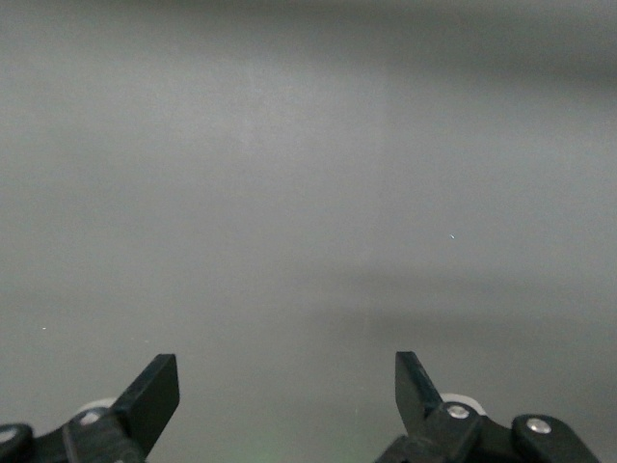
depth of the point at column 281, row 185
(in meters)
0.596
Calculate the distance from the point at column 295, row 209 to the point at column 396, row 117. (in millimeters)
212
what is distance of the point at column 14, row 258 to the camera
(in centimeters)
63.9
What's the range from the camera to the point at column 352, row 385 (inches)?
25.4
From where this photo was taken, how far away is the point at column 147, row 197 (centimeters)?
61.0
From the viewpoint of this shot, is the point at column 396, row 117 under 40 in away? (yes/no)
Yes
